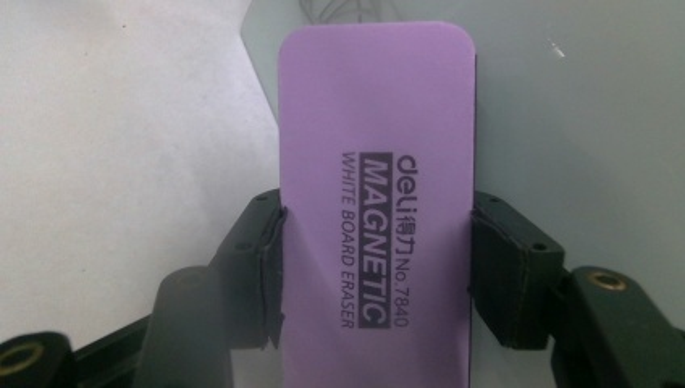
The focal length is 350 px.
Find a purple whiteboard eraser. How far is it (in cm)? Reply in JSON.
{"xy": [377, 83], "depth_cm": 8.3}
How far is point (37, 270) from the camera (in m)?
0.125
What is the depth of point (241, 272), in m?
0.070
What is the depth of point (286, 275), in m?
0.089
